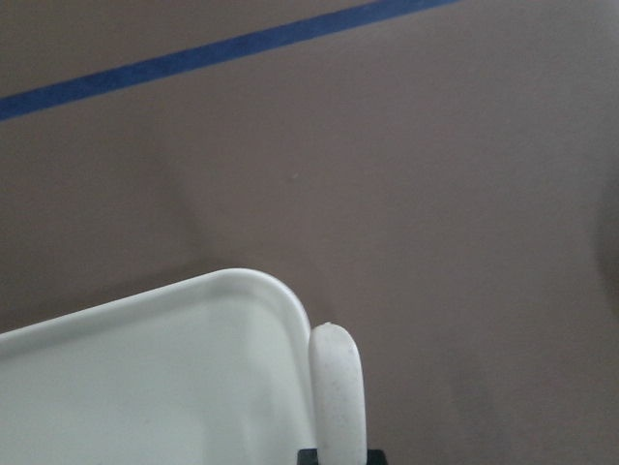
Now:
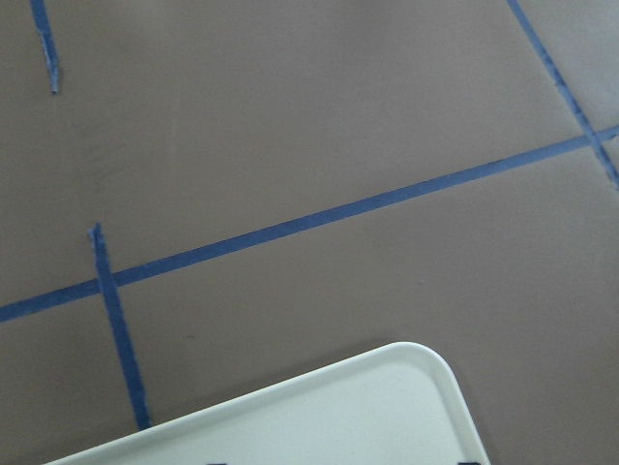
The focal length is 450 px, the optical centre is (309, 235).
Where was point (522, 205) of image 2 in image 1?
[393, 115]
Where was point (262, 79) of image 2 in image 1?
out of view
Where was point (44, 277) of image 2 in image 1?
out of view
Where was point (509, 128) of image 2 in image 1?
out of view
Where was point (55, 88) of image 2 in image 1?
out of view
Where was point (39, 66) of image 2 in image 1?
out of view
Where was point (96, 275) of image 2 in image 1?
out of view
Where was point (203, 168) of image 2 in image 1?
out of view
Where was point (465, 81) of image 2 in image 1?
out of view
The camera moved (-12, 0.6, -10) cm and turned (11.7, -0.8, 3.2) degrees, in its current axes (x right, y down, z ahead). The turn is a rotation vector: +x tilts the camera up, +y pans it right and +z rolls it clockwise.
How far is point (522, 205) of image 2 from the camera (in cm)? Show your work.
Same point in image 1: (393, 115)
Lens distortion: small
With the camera's turn undone = (393, 115) rotated by (-11.7, 0.8, -3.2) degrees = (393, 205)
Parallax in x = 393 - 522 = -129 px
Pixels from centre = 393 - 309 = 84 px
Depth = (focal length * move right - pixels from centre * move ahead) / parallax = (450 * (-12) - 84 * (-10)) / (-129) = (-5400 - (-840)) / (-129) = -4560 / (-129) = 35.3 cm
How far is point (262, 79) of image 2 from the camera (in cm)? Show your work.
Same point in image 1: out of view, so can't triangulate
Depth: about 35.2 cm
